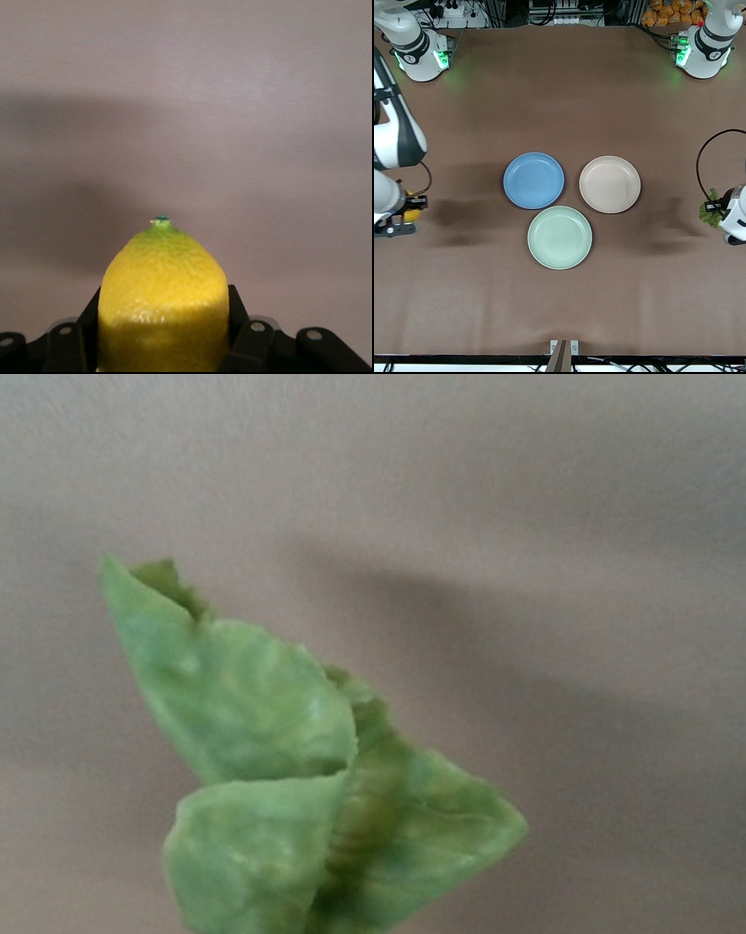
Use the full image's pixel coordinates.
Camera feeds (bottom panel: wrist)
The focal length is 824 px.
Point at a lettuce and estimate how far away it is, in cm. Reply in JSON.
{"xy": [300, 810], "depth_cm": 13.9}
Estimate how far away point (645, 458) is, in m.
0.235
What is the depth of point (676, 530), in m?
0.242
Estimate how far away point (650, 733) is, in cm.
26.7
